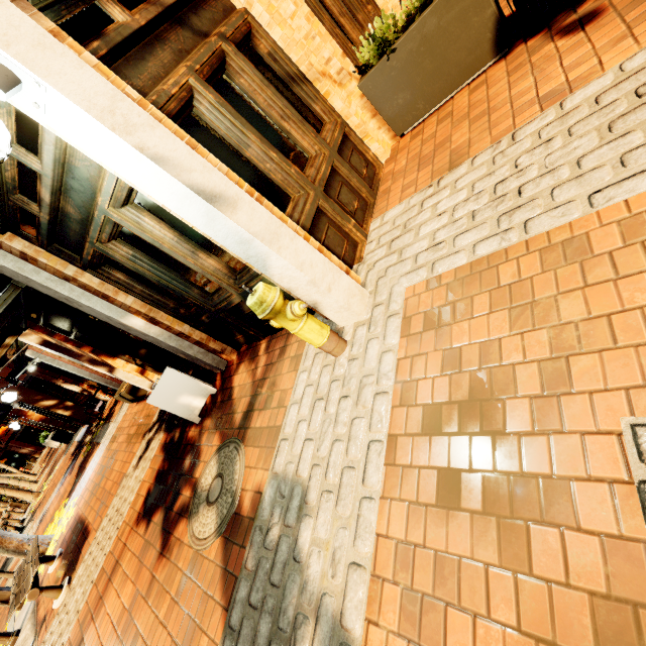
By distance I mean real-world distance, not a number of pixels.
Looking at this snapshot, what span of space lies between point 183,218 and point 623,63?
331 cm

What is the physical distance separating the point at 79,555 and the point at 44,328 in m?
4.40

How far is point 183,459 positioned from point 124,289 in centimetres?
246

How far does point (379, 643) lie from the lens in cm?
155

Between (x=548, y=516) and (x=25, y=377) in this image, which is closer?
(x=548, y=516)

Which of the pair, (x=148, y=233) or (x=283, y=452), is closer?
(x=283, y=452)

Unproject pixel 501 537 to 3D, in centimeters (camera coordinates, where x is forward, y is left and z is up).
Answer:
(141, -78, -94)

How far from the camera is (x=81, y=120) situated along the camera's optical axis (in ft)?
6.10

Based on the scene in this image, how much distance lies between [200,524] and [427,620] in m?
2.53

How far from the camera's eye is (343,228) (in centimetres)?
366

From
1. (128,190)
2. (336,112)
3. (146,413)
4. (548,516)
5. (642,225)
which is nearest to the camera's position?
(548,516)

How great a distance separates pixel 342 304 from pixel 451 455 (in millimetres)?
1485

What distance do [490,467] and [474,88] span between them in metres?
4.01

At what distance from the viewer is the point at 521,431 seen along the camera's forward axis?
156 cm

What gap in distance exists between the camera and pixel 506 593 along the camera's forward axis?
130 centimetres

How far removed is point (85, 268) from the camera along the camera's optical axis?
394 centimetres

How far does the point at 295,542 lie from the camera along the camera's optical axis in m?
2.23

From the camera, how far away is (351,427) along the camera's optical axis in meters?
2.37

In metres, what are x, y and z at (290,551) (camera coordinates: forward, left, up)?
(2.22, 0.23, -1.57)

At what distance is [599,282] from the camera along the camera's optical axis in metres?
1.64

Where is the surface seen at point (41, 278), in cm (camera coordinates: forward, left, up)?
(391, 340, 54)

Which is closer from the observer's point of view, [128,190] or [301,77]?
[128,190]

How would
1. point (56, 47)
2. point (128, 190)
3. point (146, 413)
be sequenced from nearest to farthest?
point (56, 47), point (128, 190), point (146, 413)
